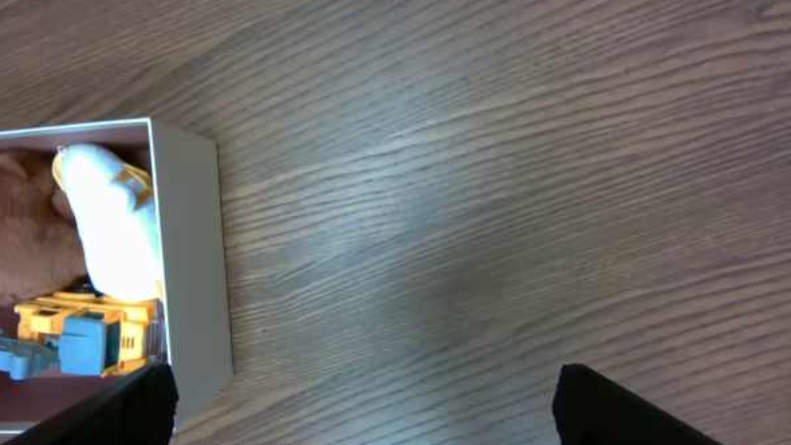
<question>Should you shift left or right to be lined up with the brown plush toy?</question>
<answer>Left</answer>
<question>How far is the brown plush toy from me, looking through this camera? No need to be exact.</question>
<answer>0.29 m</answer>
